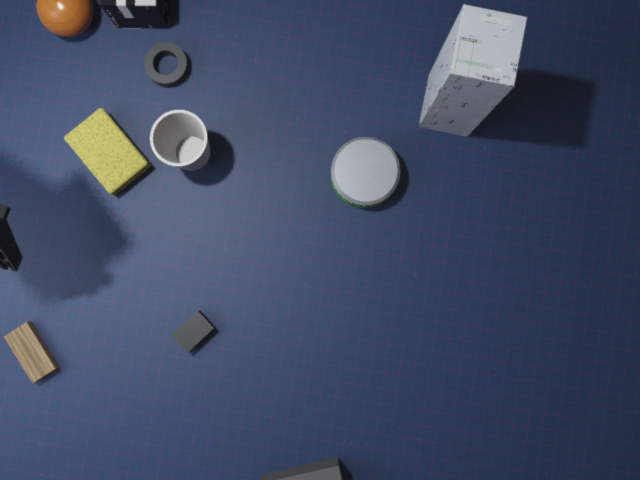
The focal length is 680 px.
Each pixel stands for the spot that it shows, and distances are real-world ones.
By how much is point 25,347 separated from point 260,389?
293 millimetres

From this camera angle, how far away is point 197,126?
821mm

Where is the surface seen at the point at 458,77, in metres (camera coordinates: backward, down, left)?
(-0.668, -0.159, -0.135)

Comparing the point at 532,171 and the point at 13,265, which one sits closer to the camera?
the point at 13,265

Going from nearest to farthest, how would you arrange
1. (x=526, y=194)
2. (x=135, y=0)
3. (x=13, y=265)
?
(x=13, y=265)
(x=135, y=0)
(x=526, y=194)

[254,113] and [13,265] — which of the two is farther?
[254,113]

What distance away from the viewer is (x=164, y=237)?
865 millimetres

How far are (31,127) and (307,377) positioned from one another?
0.475 m

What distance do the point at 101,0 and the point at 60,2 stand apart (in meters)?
0.055

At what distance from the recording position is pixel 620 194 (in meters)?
0.869

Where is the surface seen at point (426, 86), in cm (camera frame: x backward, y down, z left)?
(-88.0, -19.8, -13.7)

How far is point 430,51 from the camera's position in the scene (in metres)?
0.884

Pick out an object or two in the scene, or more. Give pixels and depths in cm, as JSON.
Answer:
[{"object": "block", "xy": [31, 352], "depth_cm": 83.8}, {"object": "can", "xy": [365, 172], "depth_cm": 83.6}]

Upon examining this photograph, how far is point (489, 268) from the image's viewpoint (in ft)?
2.828

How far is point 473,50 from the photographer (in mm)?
663

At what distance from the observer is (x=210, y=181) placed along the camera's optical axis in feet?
2.857

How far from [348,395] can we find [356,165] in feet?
0.935

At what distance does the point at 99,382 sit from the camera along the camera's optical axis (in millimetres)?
851
